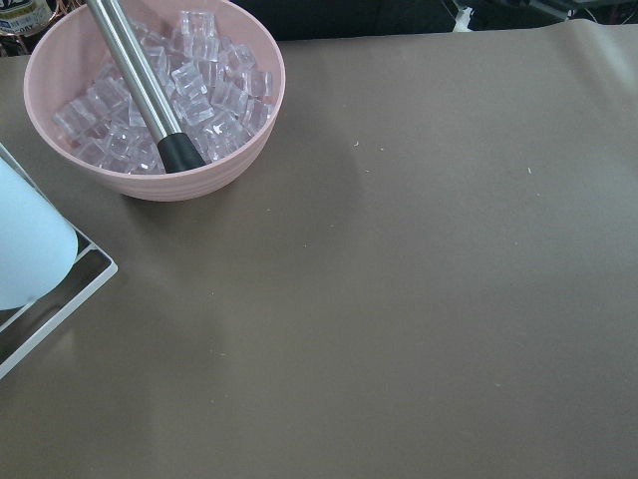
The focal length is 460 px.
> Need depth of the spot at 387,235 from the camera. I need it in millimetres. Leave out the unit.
435
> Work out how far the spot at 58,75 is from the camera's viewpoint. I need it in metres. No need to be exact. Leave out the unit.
0.38
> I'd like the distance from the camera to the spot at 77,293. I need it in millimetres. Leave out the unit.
376
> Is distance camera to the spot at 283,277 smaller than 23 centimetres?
No.
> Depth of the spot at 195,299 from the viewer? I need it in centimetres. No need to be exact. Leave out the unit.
39
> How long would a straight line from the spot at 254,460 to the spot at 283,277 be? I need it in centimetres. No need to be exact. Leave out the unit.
15
